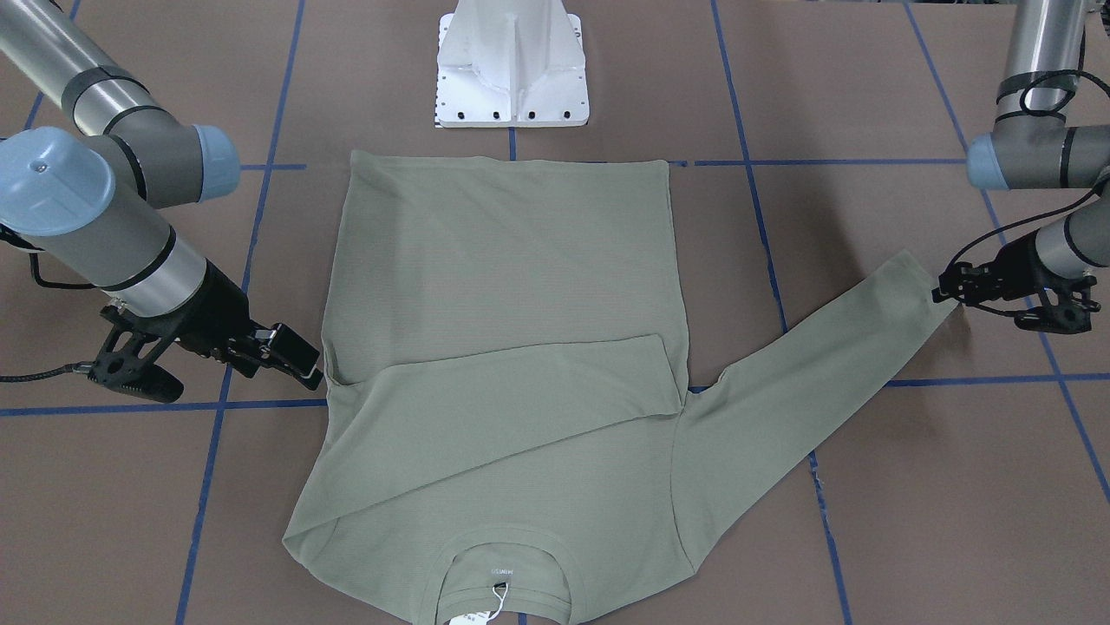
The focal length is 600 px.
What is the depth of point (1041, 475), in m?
0.819
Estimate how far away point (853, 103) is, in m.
1.093
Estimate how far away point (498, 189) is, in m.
0.972
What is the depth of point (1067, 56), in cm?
74.8
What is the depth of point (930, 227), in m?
0.986
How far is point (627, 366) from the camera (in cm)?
85.3
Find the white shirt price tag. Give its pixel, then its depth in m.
(474, 617), 0.716 m
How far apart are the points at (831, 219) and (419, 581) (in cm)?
82.1
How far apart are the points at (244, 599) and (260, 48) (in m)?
0.915
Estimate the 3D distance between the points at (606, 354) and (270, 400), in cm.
46.7
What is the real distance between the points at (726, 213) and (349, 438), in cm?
66.6
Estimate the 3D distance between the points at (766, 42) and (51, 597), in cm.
138.2
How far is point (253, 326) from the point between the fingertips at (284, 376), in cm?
10.9
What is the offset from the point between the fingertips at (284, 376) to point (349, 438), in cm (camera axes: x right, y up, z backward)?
3.6, -9.2, -10.7
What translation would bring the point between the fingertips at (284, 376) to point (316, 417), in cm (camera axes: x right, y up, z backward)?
-1.9, -7.0, -13.8
